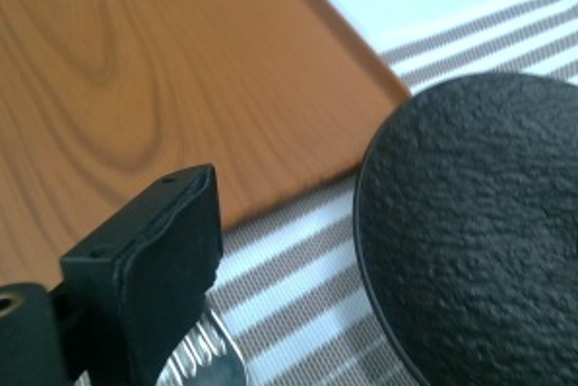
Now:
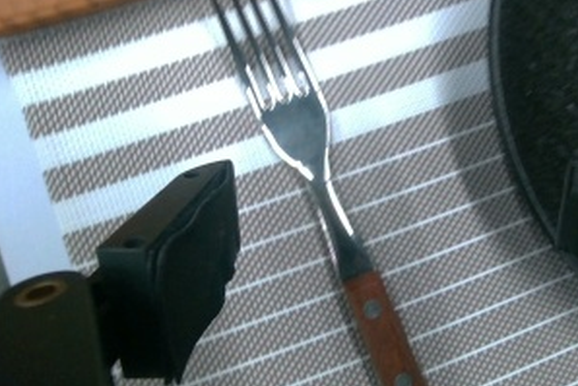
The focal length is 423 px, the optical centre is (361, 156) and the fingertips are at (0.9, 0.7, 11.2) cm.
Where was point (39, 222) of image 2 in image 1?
out of view
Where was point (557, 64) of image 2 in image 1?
[420, 273]
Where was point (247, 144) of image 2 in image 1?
out of view
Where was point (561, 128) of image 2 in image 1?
[439, 322]
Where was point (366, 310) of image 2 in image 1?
out of view
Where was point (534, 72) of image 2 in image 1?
[403, 283]
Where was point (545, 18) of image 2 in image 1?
[400, 242]
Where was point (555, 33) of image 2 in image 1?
[411, 251]
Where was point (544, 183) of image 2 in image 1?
[439, 374]
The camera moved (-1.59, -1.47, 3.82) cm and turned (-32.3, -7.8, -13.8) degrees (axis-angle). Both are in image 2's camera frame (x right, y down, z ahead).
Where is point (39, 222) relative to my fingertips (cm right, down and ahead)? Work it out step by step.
In image 1: out of view, so can't triangulate
Estimated depth ≈ 14.2 cm
Right of the camera = (x − centre x) × depth ÷ focal length = (39 − 361) × 14.2 ÷ 423 = -10.8 cm
Down from the camera = (y − centre y) × depth ÷ focal length = (222 − 156) × 14.2 ÷ 423 = 2.2 cm
Offset = (right, down, depth) − fingertips = (-10.8, 2.2, 14.2) − (0.9, 0.7, 11.2) = (-11.7, 1.5, 3.0) cm
Between the fingers? no
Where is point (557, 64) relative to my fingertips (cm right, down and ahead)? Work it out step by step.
In image 1: (420, 273)
Lens distortion: small
With the camera's turn undone = (420, 273) rotated by (32.3, 7.8, 13.8) degrees = (480, 49)
Disparity in x = 480 − 557 = -77 px
Pixels from centre = 480 − 361 = 119 px
Depth = (focal length × move right − pixels from centre × move ahead) ÷ disparity = (423 × (-1.59) − 119 × 3.82) ÷ (-77) = (-672.57 − 454.58) ÷ (-77) = -1127.15 ÷ (-77) = 14.6 cm
Right of the camera = (x − centre x) × depth ÷ focal length = (557 − 361) × 14.6 ÷ 423 = 6.8 cm
Down from the camera = (y − centre y) × depth ÷ focal length = (64 − 156) × 14.6 ÷ 423 = -3.2 cm
Offset = (right, down, depth) − fingertips = (6.8, -3.2, 14.6) − (0.9, 0.7, 11.2) = (5.9, -3.9, 3.4) cm
Between the fingers? no
